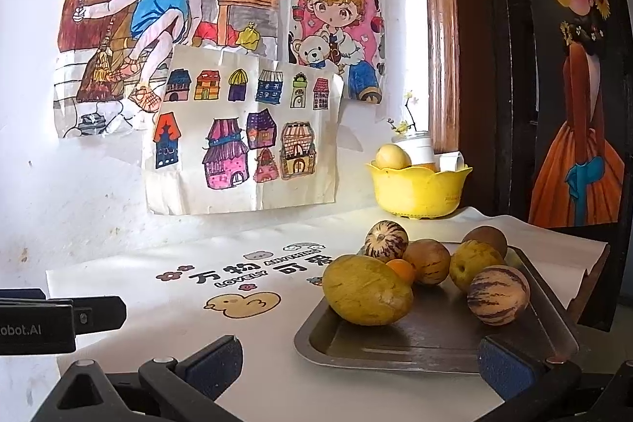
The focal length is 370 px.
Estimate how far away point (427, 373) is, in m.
0.224
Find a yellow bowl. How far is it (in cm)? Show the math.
Position in the image: (416, 191)
Edges: (374, 190), (461, 193)
Size in pixels = √((461 - 374)² + (193 - 190)²) = 87 px
Actual size ≈ 16.3 cm
Distance from the camera = focal length · actual size / size in pixels = 370 · 16.3 / 87 = 69.3 cm
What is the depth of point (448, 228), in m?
0.614
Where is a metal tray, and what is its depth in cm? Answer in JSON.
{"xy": [438, 338], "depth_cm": 26.3}
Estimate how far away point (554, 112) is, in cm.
91.7
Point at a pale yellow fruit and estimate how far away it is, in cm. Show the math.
Position in the image: (392, 156)
Edges: (375, 156), (409, 156)
Size in pixels = 409 - 375 = 34 px
Actual size ≈ 6.0 cm
Distance from the camera = focal length · actual size / size in pixels = 370 · 6.0 / 34 = 65.3 cm
